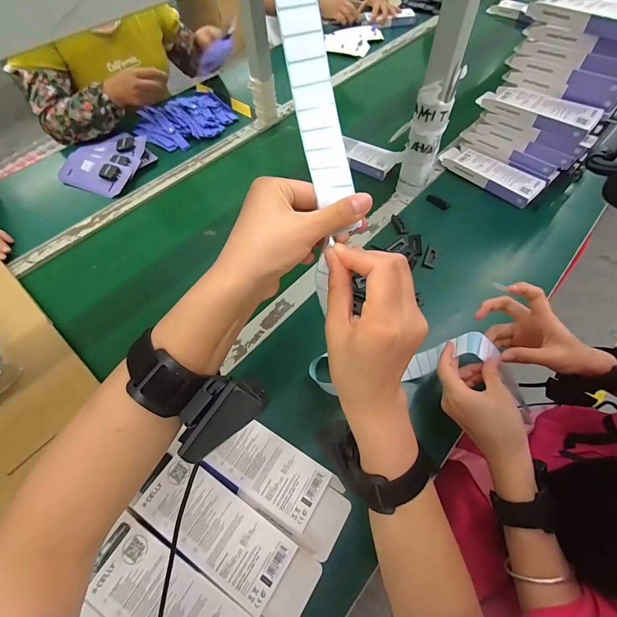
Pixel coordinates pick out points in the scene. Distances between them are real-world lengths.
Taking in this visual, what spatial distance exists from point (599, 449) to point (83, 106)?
1.186m

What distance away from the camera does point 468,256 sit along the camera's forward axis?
23.55 inches

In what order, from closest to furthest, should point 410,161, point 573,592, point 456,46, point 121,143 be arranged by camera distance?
point 573,592 < point 456,46 < point 410,161 < point 121,143

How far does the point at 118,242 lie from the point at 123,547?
1.773 feet

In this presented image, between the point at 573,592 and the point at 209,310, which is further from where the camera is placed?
the point at 573,592

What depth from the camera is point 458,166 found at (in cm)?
70.2

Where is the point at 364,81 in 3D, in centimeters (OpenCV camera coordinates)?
(24.9, -100.4, 145.2)

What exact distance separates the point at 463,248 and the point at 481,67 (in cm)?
121.3

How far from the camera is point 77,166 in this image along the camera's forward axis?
75.9 centimetres

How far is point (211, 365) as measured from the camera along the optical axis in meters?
0.238

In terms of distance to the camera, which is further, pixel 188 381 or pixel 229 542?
pixel 229 542

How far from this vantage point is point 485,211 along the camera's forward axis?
0.658m

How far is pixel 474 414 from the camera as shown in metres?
0.347

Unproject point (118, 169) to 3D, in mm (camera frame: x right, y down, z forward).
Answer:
(-429, -312, 741)

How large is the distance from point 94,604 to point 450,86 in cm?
79.6

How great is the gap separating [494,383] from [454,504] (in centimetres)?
20.6

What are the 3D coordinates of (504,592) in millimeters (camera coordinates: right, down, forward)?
(222, 321, 372)

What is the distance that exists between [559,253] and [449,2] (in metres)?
0.451

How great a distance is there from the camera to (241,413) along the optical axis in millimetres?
226

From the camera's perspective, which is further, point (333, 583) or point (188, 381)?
point (333, 583)

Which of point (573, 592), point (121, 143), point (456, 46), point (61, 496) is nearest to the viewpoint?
point (61, 496)

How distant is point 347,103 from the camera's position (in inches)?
60.30

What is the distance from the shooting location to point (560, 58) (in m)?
0.596
